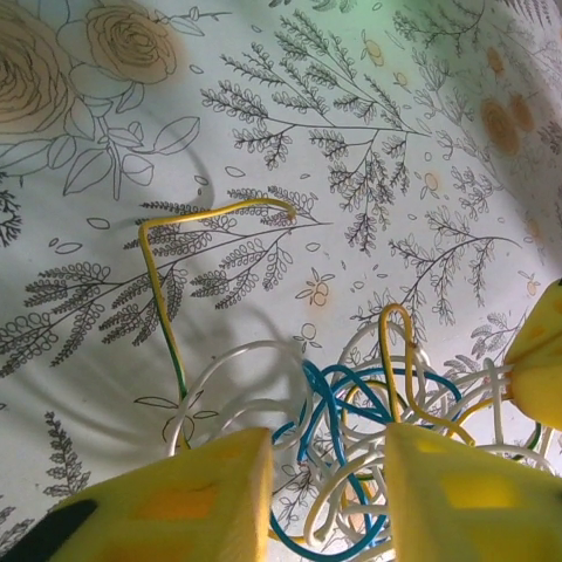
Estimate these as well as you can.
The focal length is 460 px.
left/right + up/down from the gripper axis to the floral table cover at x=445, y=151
Right by 6.2 centimeters / up by 3.0 centimeters.

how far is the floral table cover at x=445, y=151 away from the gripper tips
18.4 centimeters.

